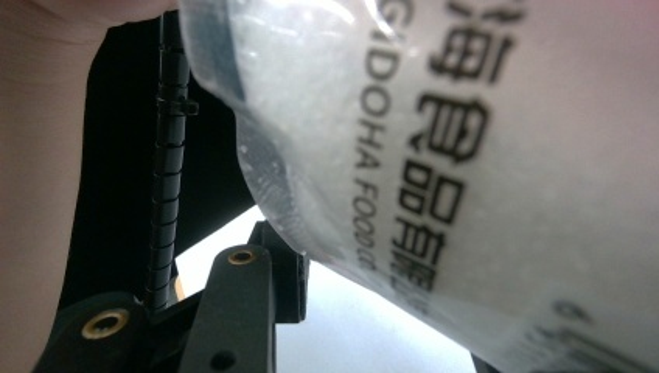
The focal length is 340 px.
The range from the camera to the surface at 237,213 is 40.6 cm.
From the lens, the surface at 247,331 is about 6.2 cm away.
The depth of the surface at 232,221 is 39.5 cm.
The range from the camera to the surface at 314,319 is 26.3 cm.
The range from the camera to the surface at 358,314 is 25.3 cm.
